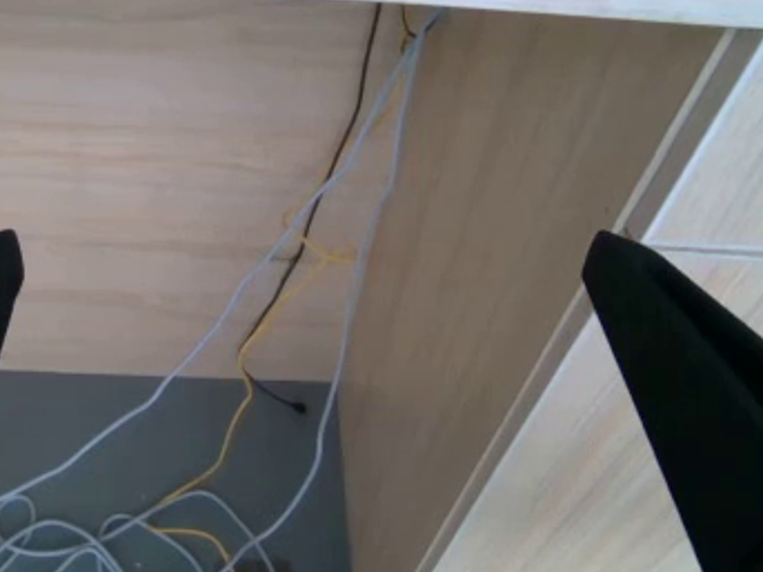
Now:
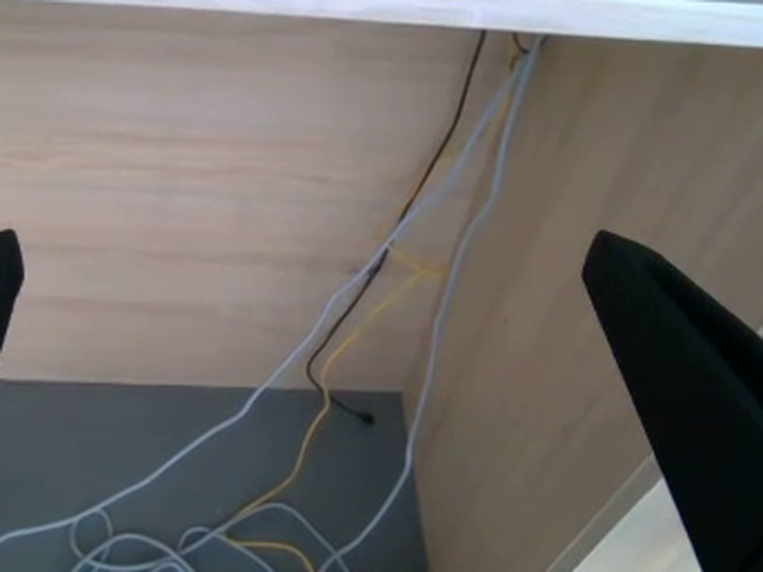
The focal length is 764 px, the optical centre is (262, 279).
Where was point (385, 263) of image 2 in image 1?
[304, 251]
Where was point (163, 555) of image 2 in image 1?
[83, 541]
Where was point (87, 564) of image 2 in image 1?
[7, 549]
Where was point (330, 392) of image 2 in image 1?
[254, 381]
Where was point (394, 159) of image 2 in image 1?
[302, 145]
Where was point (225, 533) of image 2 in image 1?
[147, 519]
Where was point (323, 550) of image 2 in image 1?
[243, 537]
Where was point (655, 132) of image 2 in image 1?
[507, 112]
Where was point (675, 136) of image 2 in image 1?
[521, 115]
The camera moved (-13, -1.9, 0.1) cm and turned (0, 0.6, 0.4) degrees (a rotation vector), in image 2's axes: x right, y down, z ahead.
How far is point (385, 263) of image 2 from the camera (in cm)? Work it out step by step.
In image 1: (304, 251)
Lens distortion: small
With the camera's turn undone = (304, 251) rotated by (0, -0.6, -0.4) degrees = (296, 251)
Parallax in x = 296 - 385 = -89 px
Pixels from centre = 296 - 262 = 34 px
Depth = (focal length * move right - pixels from centre * move ahead) / parallax = (764 * (-13) - 34 * 0.1) / (-89) = (-9932 - 3.4) / (-89) = -9935.4 / (-89) = 111.6 cm
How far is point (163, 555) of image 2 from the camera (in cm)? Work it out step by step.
In image 1: (83, 541)
Lens distortion: small
With the camera's turn undone = (83, 541) rotated by (0, -0.6, -0.4) degrees = (76, 543)
Parallax in x = 76 - 163 = -87 px
Pixels from centre = 76 - 262 = -186 px
Depth = (focal length * move right - pixels from centre * move ahead) / parallax = (764 * (-13) - (-186) * 0.1) / (-87) = (-9932 - (-18.6)) / (-87) = -9913.4 / (-87) = 113.9 cm
